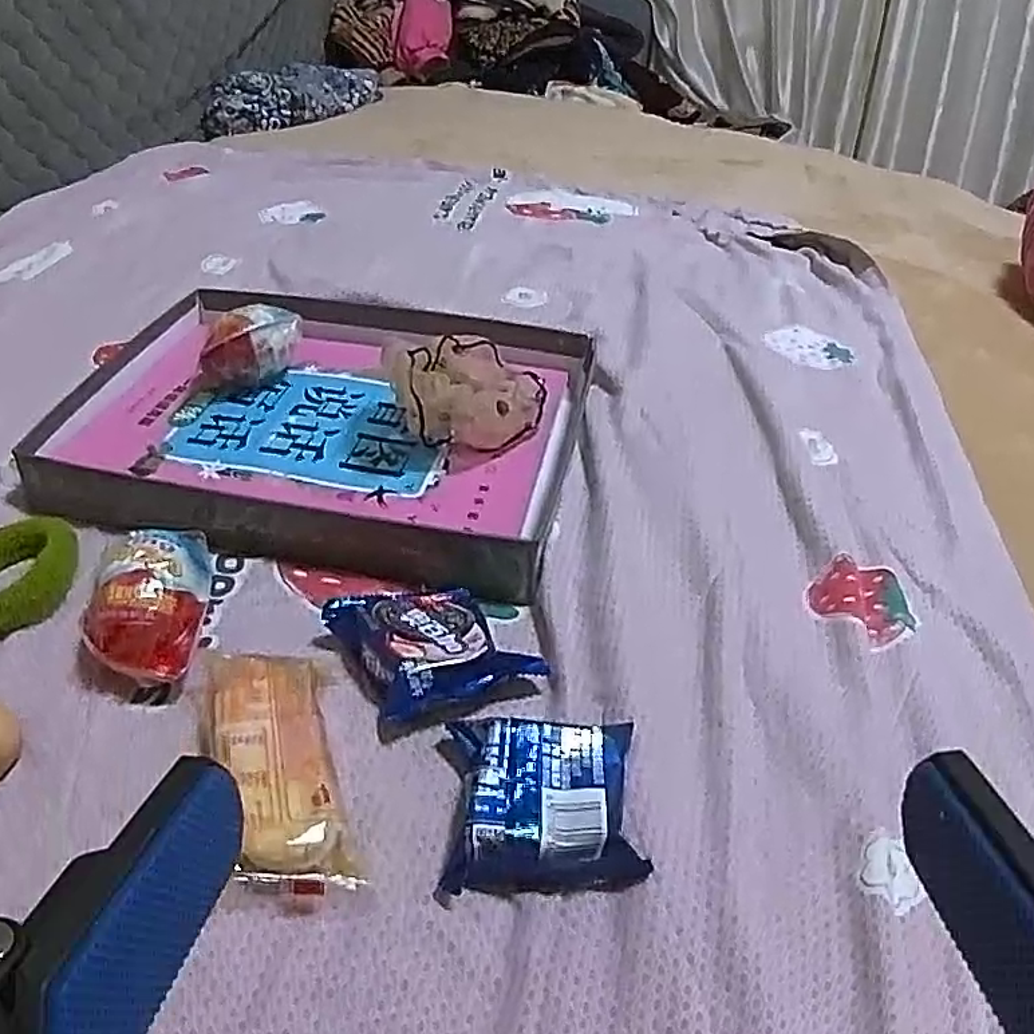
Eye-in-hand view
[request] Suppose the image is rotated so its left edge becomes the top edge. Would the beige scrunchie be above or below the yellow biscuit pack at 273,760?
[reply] Below.
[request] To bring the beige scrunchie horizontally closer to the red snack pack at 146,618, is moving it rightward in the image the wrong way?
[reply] Yes.
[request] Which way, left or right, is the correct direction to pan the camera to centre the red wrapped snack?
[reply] Left.
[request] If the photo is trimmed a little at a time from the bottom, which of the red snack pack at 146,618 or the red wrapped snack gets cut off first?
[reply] The red snack pack.
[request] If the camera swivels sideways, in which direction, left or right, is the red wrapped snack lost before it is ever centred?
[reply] Right.
